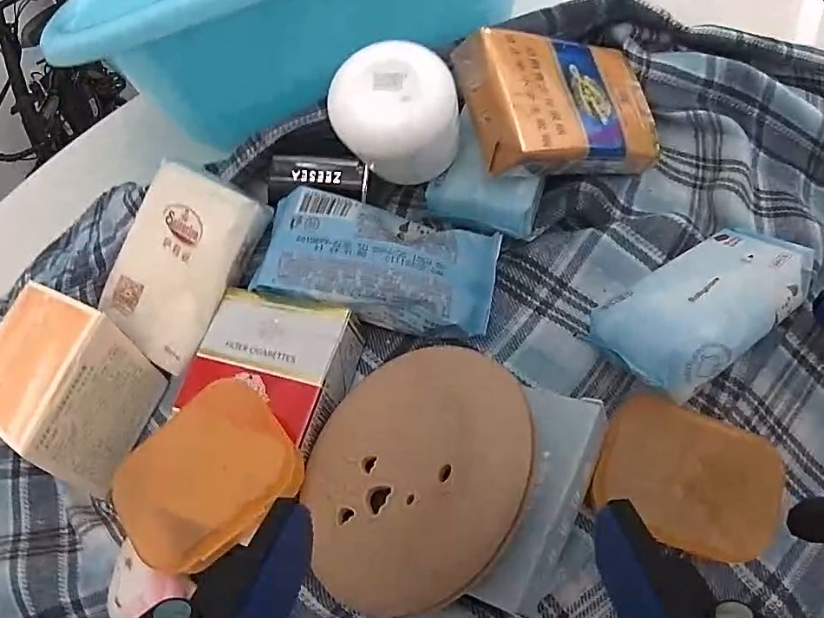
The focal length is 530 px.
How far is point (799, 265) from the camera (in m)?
0.154
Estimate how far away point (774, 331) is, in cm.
18.2
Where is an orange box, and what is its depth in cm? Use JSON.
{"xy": [55, 383], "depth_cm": 14.3}
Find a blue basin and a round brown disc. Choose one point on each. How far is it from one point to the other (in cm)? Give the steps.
Blue basin: pixel (298, 1), depth: about 15.2 cm
Round brown disc: pixel (424, 478), depth: about 13.8 cm
Offset across the image: about 16.7 cm
Depth offset = 15.2 - 13.8 = 1.4 cm
Distance = sqrt(offset across the image^2 + depth offset^2) = sqrt(16.7^2 + 1.4^2) = 16.8 cm
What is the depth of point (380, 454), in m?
0.150
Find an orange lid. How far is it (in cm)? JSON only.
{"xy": [207, 478], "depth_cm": 14.1}
